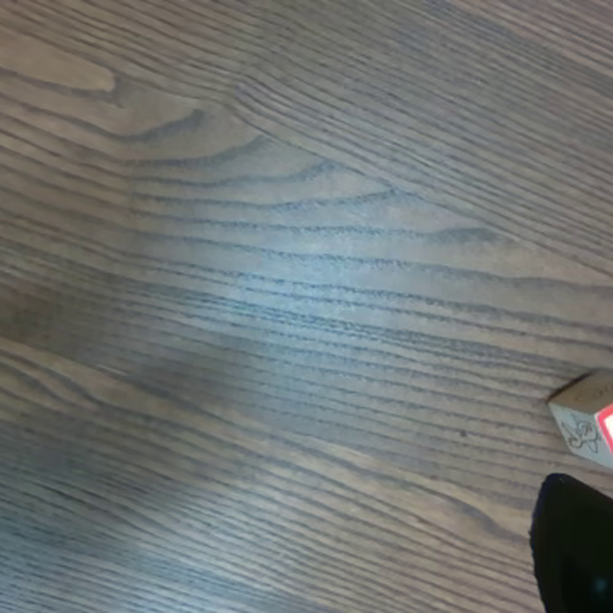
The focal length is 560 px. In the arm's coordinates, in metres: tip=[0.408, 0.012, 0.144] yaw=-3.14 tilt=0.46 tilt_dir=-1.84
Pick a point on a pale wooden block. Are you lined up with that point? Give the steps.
Pale wooden block: pixel (607, 409)
Spot straight below the gripper: (189, 381)
Error right in the picture ~ 0.178 m
Error up in the picture ~ -0.009 m
Picture right, in the arm's axes = (cos(yaw), sin(yaw)) = (cos(-3.14), sin(-3.14)) = (-1.000, -0.002)
Picture up, in the arm's axes = (-sin(yaw), cos(yaw)) = (0.002, -1.000)
Move = error right * picture right + error up * picture up = 0.178 * (-1.000, -0.002) + (-0.009) * (0.002, -1.000) = (-0.178, 0.009) m
New position = tip + move = (0.408, 0.012) + (-0.178, 0.009) = (0.230, 0.021) m
Distance to move = sqrt((-0.178)**2 + 0.009**2) = 0.178 m
Lined up (within 0.02 m)? 0.178 >= 0.02, so no
